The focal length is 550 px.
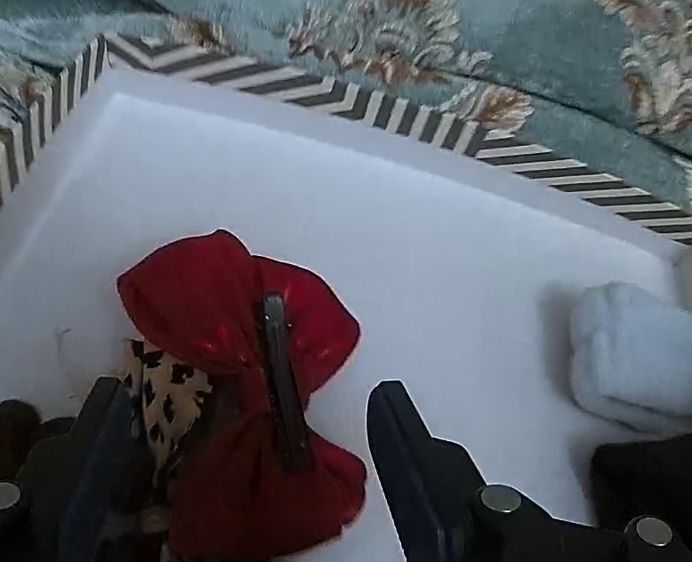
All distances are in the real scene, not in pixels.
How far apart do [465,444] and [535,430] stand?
32mm

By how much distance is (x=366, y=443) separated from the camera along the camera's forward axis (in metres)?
0.183

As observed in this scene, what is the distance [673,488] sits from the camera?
170mm

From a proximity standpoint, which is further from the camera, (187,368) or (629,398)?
(629,398)

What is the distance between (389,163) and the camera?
0.253 m

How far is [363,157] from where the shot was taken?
0.252 metres

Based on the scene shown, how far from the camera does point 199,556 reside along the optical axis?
0.417 ft

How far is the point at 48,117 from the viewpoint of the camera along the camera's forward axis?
19.1 cm

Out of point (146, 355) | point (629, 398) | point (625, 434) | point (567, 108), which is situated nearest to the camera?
point (146, 355)

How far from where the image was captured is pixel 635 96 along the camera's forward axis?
0.280 meters

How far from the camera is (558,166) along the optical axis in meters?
0.244

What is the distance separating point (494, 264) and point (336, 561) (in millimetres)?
141

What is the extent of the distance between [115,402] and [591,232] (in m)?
0.244

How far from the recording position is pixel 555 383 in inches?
8.44

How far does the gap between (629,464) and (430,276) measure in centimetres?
11.2

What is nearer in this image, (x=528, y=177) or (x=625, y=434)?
(x=625, y=434)

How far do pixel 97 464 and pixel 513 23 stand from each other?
0.906 ft

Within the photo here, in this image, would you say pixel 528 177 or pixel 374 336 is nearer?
pixel 374 336

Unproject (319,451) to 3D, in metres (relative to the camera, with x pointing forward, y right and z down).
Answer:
(0.158, -0.007, 0.050)

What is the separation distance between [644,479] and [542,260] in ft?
0.367

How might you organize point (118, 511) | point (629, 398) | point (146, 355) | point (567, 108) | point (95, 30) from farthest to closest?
point (567, 108) → point (95, 30) → point (629, 398) → point (146, 355) → point (118, 511)

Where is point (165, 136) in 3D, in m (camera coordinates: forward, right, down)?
(0.231, -0.080, -0.065)

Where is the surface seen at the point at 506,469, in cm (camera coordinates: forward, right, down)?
(18.9, 6.1, 6.9)
